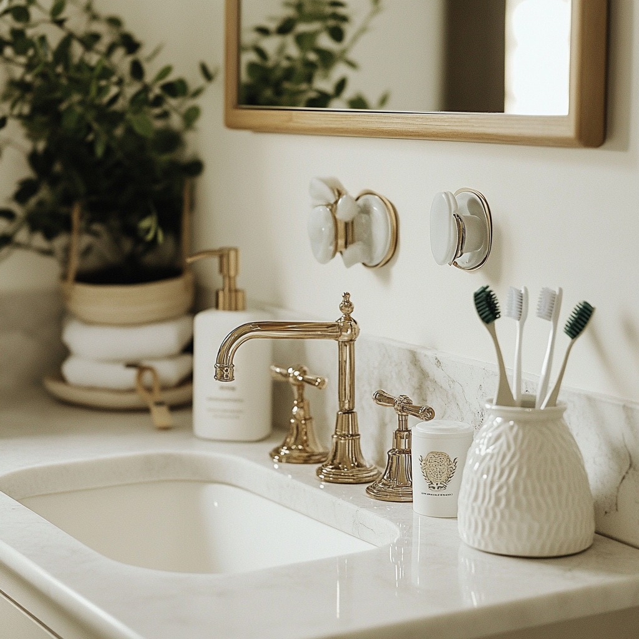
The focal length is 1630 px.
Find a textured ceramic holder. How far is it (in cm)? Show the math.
Position in the image: (525, 486)
Edges: (524, 397), (534, 556)
Apparent size = sqrt((534 - 524)^2 + (556 - 397)^2) = 159 px
Actual size ≈ 12.1 cm
Distance = focal length * actual size / apparent size = 1630 * 12.1 / 159 = 124.0 cm
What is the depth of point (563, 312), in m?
1.30
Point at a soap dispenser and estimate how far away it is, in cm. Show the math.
Position in the image: (252, 362)
Edges: (221, 248), (235, 440)
Apparent size = sqrt((235 - 221)^2 + (440 - 248)^2) = 193 px
Actual size ≈ 19.0 cm
Distance = focal length * actual size / apparent size = 1630 * 19.0 / 193 = 160.5 cm
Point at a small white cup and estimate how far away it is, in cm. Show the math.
Position in the image: (439, 464)
Edges: (431, 515), (444, 421)
Apparent size = sqrt((444 - 431)^2 + (515 - 421)^2) = 95 px
Actual size ≈ 7.8 cm
Distance = focal length * actual size / apparent size = 1630 * 7.8 / 95 = 133.8 cm
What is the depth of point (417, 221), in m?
1.45
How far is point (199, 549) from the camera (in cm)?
155.9
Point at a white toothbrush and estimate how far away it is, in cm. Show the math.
Position in the image: (553, 317)
Edges: (540, 407), (551, 289)
Apparent size = sqrt((551 - 540)^2 + (407 - 289)^2) = 119 px
Actual size ≈ 9.3 cm
Distance = focal length * actual size / apparent size = 1630 * 9.3 / 119 = 127.4 cm
